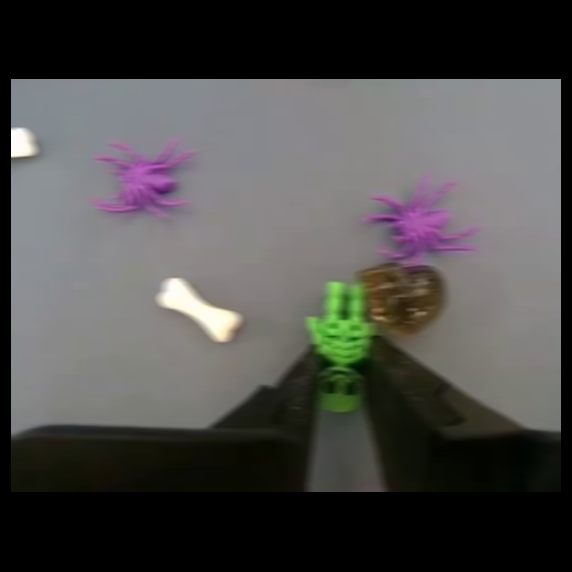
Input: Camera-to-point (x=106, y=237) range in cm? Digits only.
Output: 12.0
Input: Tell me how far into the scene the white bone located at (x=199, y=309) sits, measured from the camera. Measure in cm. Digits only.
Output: 10.9
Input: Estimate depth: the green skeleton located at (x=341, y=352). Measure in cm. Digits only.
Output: 9.6
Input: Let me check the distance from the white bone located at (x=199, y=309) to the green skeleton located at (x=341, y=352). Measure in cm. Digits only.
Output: 4.3
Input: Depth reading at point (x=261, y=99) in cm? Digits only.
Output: 12.9
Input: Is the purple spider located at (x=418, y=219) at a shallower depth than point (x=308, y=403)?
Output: no
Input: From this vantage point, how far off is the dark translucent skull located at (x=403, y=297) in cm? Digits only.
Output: 10.0
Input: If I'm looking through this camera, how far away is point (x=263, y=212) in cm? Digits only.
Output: 11.9
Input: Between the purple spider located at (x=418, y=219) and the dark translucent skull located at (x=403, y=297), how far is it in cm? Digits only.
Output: 2.9
